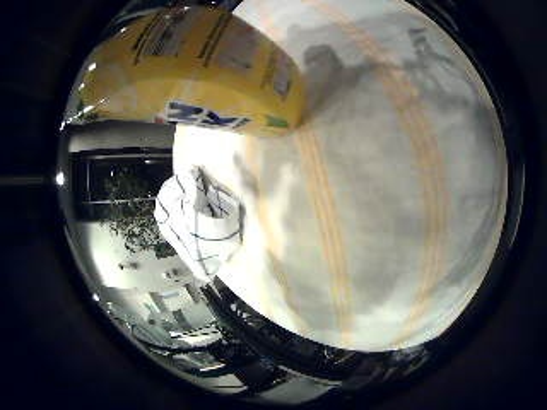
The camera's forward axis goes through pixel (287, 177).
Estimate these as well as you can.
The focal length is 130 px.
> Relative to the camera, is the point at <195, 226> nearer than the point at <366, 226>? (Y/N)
N
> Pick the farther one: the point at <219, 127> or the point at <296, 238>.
The point at <296, 238> lies farther out.
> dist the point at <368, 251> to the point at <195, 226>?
approx 152 mm
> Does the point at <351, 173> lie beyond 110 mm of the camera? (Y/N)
N
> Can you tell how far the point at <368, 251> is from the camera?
The depth is 64 mm.
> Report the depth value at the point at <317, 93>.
That's 83 mm.
